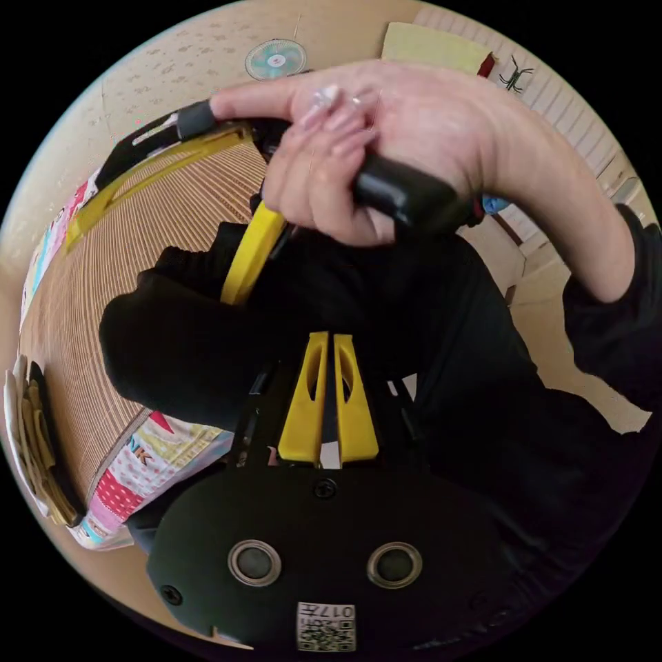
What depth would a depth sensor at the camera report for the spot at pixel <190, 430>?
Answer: 17.8 centimeters
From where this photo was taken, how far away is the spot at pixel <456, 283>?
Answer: 30.8 centimeters
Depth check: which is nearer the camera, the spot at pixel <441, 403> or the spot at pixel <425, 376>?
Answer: the spot at pixel <441, 403>
